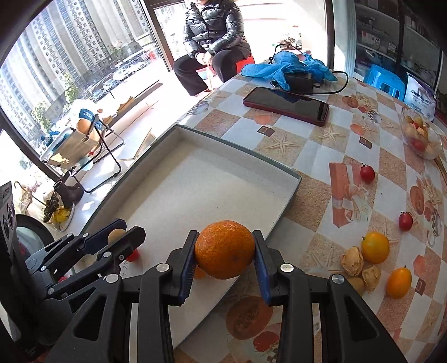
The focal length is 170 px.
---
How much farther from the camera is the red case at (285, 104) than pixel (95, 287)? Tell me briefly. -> by 0.220 metres
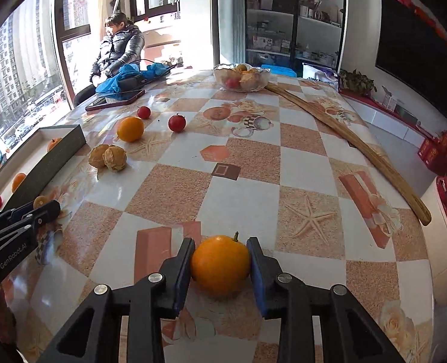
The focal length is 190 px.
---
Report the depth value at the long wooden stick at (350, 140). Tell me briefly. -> About 0.218 metres.
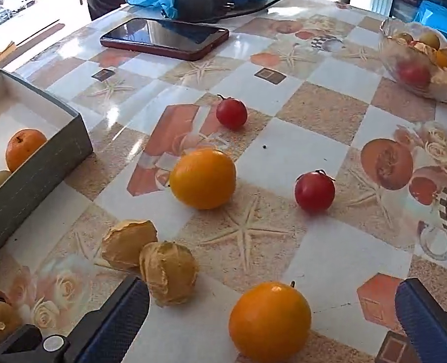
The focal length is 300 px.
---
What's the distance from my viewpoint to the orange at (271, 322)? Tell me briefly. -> About 0.106 metres from the camera.
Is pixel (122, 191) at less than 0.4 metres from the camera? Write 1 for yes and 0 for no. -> 1
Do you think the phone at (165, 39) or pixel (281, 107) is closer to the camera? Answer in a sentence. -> I'd say pixel (281, 107).
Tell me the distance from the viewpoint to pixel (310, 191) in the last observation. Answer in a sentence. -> The camera is 0.160 metres from pixel (310, 191) in the last observation.
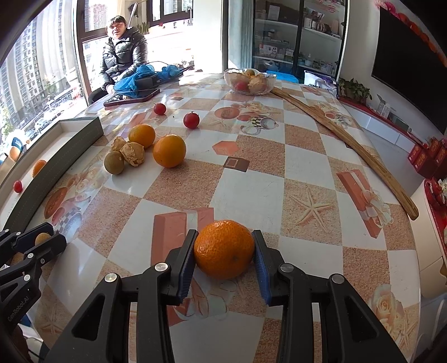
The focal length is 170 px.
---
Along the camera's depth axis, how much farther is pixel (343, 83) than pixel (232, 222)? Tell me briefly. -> Around 1.187 metres deeper.
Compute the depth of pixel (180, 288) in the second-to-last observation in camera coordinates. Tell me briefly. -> Close to 0.131 metres.
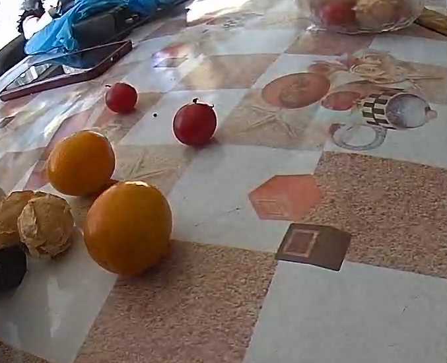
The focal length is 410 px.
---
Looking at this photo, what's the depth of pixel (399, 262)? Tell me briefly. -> Roughly 0.132 metres from the viewpoint.
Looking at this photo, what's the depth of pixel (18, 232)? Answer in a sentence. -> Pixel (18, 232) sits about 0.181 metres away.
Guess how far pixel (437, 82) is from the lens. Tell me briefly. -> Looks like 0.234 metres.
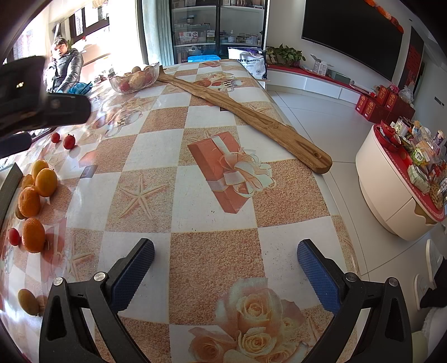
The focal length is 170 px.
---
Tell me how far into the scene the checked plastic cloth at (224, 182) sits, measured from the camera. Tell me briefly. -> Around 0.146 metres.
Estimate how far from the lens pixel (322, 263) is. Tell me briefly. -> Depth: 0.075 metres.
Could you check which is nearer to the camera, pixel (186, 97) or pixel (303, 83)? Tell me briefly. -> Should be pixel (186, 97).
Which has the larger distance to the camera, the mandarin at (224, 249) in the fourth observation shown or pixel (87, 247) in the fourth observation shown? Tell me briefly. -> Pixel (87, 247) in the fourth observation shown.
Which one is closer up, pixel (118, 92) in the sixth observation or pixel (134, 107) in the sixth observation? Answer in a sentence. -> Pixel (134, 107) in the sixth observation is closer to the camera.
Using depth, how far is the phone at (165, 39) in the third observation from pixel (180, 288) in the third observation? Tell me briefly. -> Looks like 0.284 metres.
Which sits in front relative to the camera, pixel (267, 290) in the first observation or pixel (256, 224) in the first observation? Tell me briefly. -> Looks like pixel (267, 290) in the first observation.
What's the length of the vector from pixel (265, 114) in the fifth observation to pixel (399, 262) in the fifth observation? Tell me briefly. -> approx 0.125 metres
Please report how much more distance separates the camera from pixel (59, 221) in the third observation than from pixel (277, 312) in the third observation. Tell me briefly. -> 0.070 metres farther.
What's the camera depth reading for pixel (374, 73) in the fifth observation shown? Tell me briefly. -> 0.254 metres from the camera.
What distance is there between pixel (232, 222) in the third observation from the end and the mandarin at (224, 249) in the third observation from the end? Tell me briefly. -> Roughly 0.019 metres.
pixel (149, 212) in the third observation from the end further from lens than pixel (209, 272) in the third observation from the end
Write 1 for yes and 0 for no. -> 1
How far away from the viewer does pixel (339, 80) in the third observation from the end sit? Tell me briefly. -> Estimated at 1.291 metres.
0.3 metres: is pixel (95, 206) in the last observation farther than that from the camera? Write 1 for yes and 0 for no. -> 0
